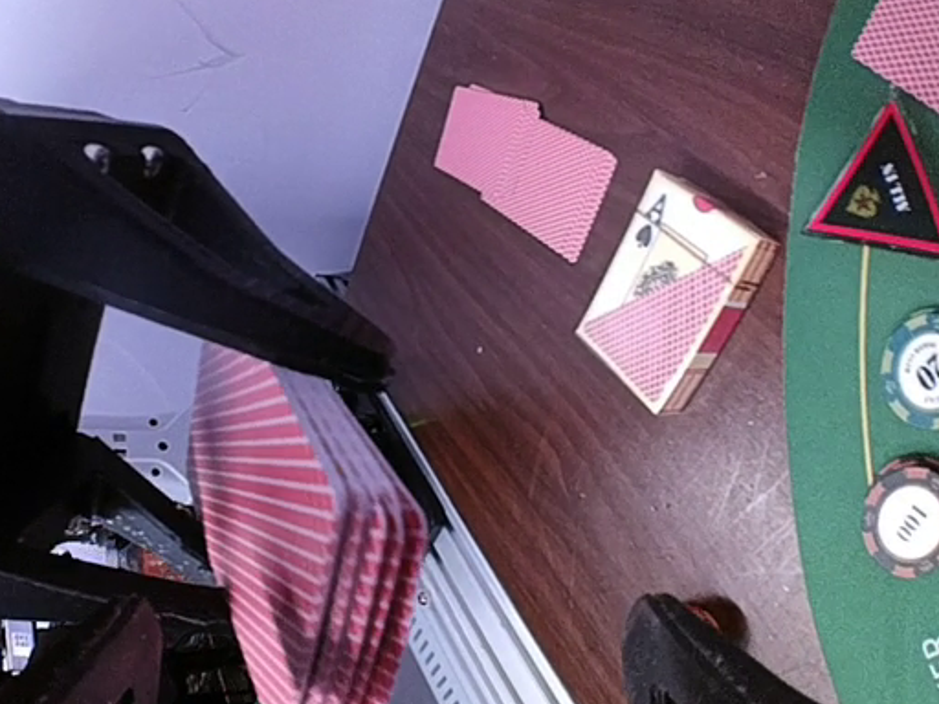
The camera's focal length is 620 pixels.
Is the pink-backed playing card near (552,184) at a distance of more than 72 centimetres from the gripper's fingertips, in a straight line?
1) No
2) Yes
1)

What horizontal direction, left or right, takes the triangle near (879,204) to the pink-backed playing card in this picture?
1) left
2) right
1)

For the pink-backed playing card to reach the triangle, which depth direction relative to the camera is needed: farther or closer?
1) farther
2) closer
2)

